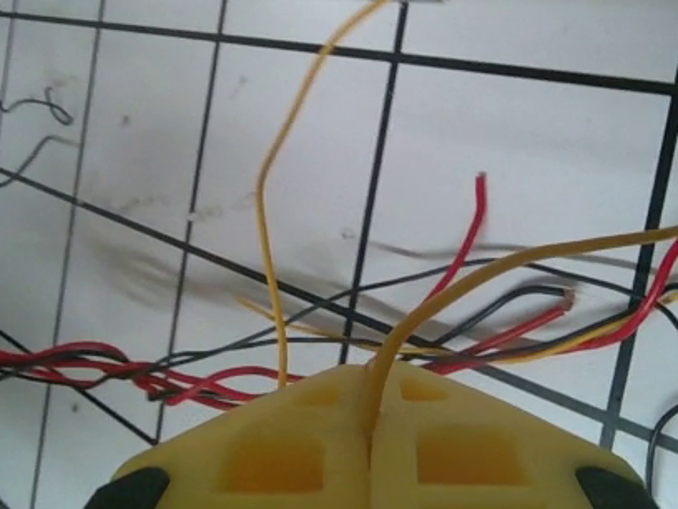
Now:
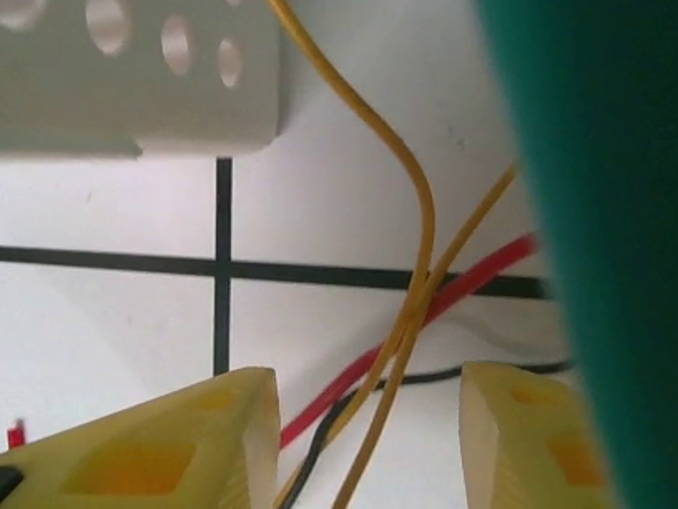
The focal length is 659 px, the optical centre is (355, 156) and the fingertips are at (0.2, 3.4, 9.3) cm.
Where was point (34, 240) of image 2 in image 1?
[509, 59]
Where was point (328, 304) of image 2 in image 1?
out of view
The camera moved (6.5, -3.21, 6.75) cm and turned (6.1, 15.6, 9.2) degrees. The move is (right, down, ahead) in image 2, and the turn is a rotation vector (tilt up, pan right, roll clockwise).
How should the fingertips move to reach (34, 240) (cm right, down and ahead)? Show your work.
Match in image 1: (509, 59)
Lens distortion: small
With the camera's turn undone = (509, 59) rotated by (-6.1, -15.6, -9.2) degrees = (316, 123)
Shift in x = 316 - 34 = 282 px
Pixels from centre = 316 - 355 = -39 px
Depth = (focal length * move right - pixels from centre * move ahead) / shift = (659 * 6.5 - (-39) * 6.75) / 282 = (4283.5 - (-263.25)) / 282 = 4546.75 / 282 = 16.1 cm
Right of the camera = (x - centre x) * depth / focal length = (34 - 355) * 16.1 / 659 = -7.8 cm
Down from the camera = (y - centre y) * depth / focal length = (240 - 156) * 16.1 / 659 = 2.1 cm
From the fingertips = (right, down, depth) - fingertips = (-7.8, 2.1, 16.1) - (0.2, 3.4, 9.3) = (-8.0, -1.3, 6.8) cm
If I closed now, would that point be between the fingertips? no
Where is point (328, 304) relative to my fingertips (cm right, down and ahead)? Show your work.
Match in image 1: out of view, so can't triangulate
Depth ≈ 13.0 cm
Right of the camera = (x - centre x) * depth / focal length = (328 - 355) * 13.0 / 659 = -0.5 cm
Down from the camera = (y - centre y) * depth / focal length = (304 - 156) * 13.0 / 659 = 2.9 cm
From the fingertips = (right, down, depth) - fingertips = (-0.5, 2.9, 13.0) - (0.2, 3.4, 9.3) = (-0.7, -0.5, 3.7) cm
If I closed now, would that point be between the fingertips? no
